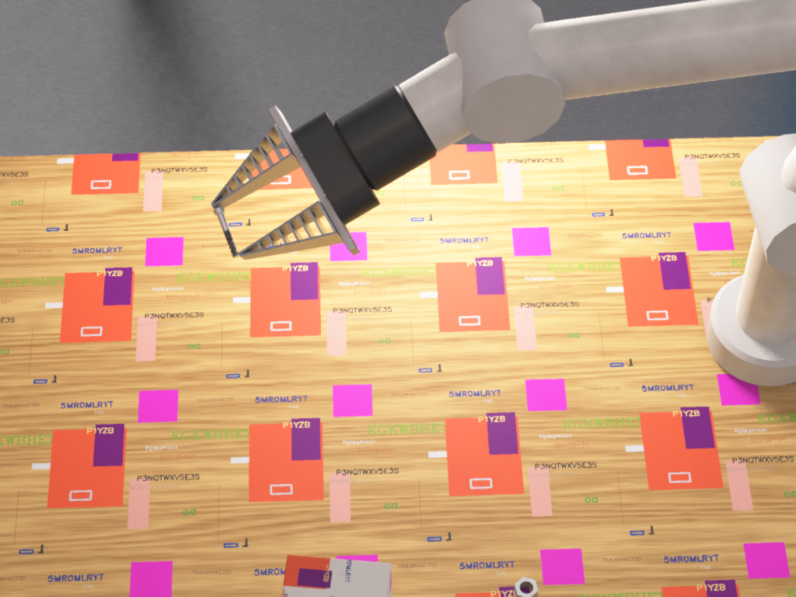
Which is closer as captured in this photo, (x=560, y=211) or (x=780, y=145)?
(x=780, y=145)

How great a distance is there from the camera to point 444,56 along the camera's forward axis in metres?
3.063

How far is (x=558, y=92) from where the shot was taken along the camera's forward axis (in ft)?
4.552

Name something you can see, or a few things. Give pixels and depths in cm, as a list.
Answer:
- nut (526, 584): 151.6 cm

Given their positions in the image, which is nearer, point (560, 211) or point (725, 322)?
point (725, 322)

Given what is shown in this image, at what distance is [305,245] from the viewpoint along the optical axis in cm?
142.0

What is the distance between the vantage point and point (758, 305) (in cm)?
157.8

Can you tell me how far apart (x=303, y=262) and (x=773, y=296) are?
1.311ft

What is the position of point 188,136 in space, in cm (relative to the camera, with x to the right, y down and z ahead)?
(-31.0, -24.0, 296.8)

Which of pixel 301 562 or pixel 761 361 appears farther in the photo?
pixel 761 361

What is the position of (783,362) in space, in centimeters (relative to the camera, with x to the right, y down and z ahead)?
(30.8, 5.1, 160.0)

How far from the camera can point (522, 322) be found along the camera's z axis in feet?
5.459

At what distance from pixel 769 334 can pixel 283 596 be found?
522mm

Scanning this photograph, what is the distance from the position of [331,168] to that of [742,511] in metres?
0.434

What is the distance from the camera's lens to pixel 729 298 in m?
1.636

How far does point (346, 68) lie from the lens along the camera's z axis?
304.8cm

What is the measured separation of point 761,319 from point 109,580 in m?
0.548

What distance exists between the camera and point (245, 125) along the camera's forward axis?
298.0 cm
